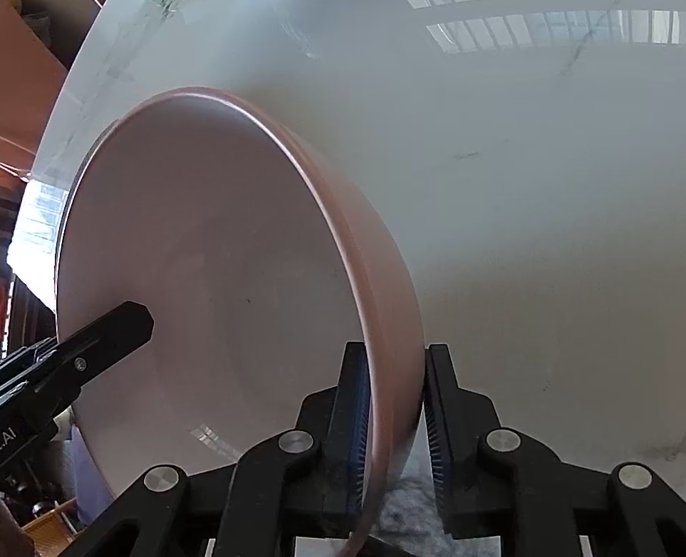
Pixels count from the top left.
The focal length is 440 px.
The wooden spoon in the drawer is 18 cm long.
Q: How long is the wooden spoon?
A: The wooden spoon is 18 cm long.
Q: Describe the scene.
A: A black gripper holds the rim of a pink bowl, which is tilted up over a glossy white table. Another black gripper finger reaches in from the left. Cluttered items are partly visible beyond the table's edge on the left.
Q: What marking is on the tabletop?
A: Faint grey marble-like veins.
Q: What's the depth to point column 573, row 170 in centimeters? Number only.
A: 14.7
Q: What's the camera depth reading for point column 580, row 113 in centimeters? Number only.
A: 14.7
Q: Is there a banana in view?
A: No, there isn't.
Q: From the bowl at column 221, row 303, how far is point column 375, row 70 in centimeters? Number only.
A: 13.8
